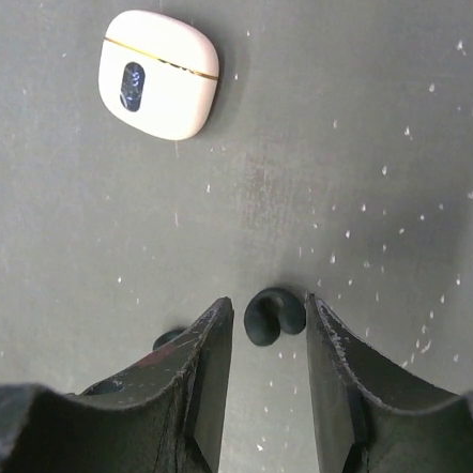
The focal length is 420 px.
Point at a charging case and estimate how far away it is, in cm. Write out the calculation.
Location: (157, 78)
Edges: (140, 129), (173, 20)
Size in the image = √((173 - 140)² + (129 - 20)²) = 114 px
Physical size ≈ 4.4 cm
Depth = focal length × physical size / size in the image = 420 × 4.4 / 114 = 16.2 cm
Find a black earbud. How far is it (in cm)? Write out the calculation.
Location: (274, 310)
Edges: (263, 290), (280, 331)
Size in the image = √((280 - 263)² + (331 - 290)²) = 44 px
Physical size ≈ 1.9 cm
Depth = focal length × physical size / size in the image = 420 × 1.9 / 44 = 18.1 cm
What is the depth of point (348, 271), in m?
0.163
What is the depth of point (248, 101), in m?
0.169
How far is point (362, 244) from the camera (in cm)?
15.9
